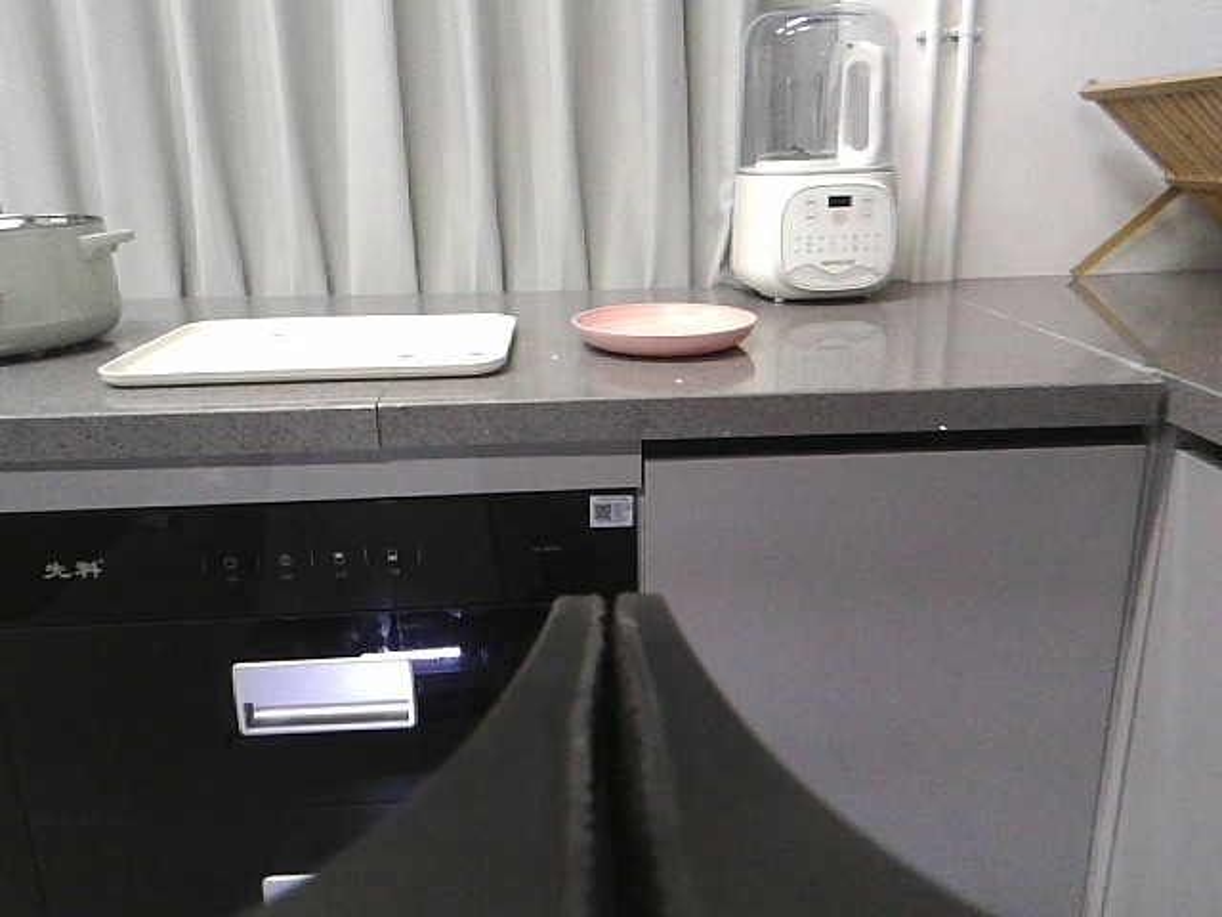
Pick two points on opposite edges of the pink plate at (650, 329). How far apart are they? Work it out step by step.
Physical size ~ 17.6 cm
Edges: (577, 329), (751, 329)
Size in the image = 751 - 577 = 174 px
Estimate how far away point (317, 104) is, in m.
1.333
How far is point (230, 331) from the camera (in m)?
1.088
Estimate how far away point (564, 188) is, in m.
1.363
